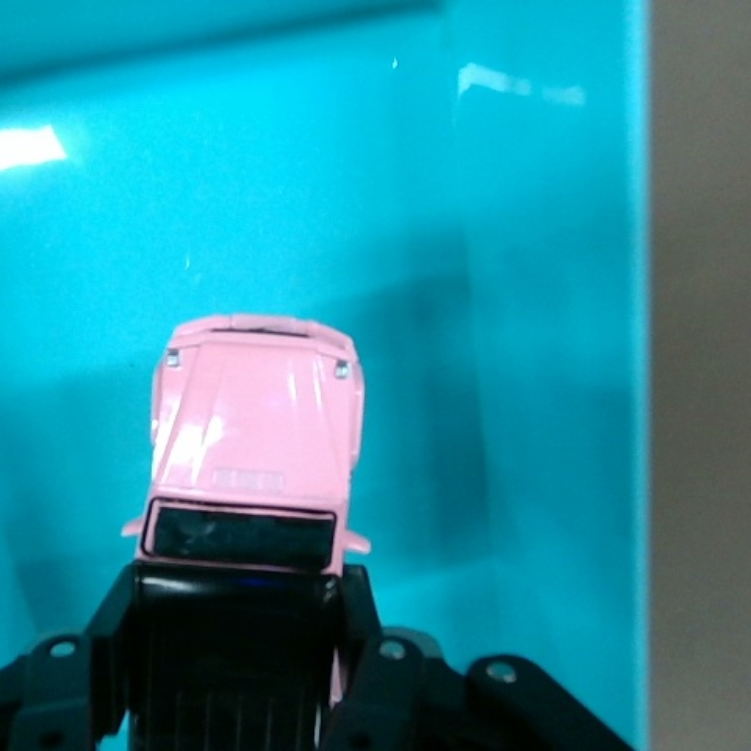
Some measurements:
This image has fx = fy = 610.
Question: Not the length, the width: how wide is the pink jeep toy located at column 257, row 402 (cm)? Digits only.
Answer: 4.7

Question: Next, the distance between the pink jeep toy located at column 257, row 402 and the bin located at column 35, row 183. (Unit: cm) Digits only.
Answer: 15.1

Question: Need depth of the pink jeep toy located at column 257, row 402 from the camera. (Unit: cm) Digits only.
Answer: 13.7

